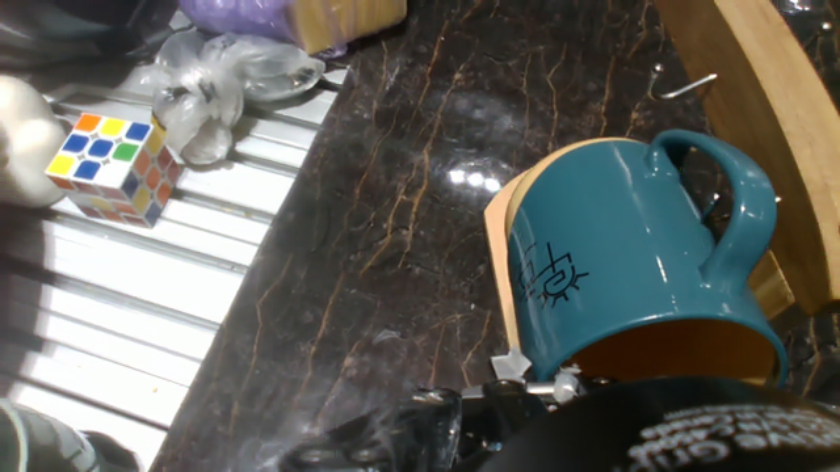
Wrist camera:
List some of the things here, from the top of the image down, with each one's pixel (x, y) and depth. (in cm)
clear plastic bag: [204, 88], 42.4 cm
white round object: [30, 135], 41.6 cm
rubik's cube: [114, 169], 39.4 cm

